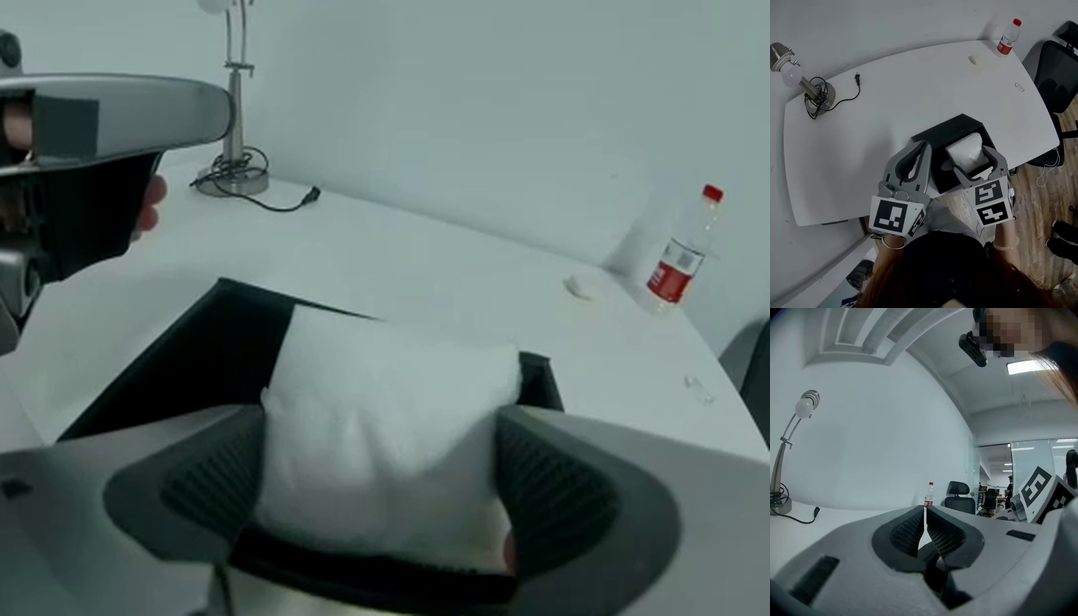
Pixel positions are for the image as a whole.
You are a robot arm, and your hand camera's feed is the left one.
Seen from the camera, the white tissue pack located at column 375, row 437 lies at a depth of 85 mm.
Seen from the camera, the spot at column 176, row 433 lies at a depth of 61 mm.
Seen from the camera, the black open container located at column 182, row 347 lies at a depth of 142 mm.
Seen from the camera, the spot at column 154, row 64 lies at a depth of 446 mm.
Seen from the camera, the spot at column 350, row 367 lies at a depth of 96 mm.
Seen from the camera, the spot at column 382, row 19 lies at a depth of 401 mm.
